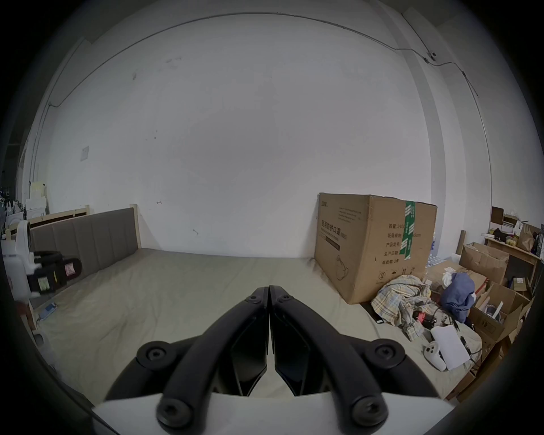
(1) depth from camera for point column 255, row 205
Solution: roughly 1.148 meters
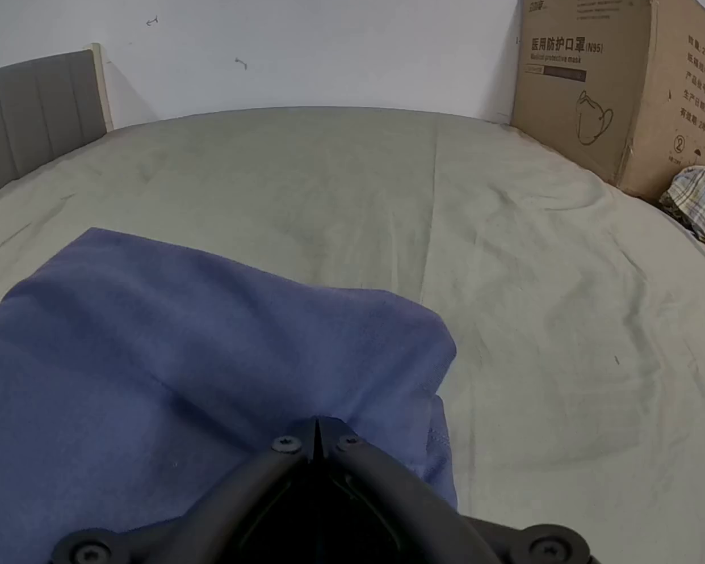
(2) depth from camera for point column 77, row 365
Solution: roughly 0.110 meters
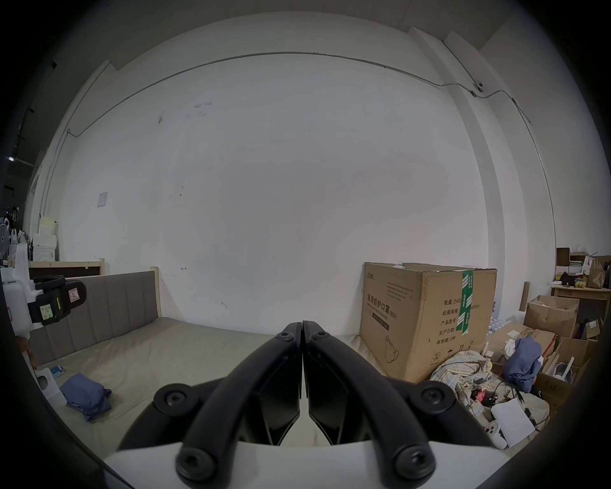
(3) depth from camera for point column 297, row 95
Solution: roughly 1.193 meters
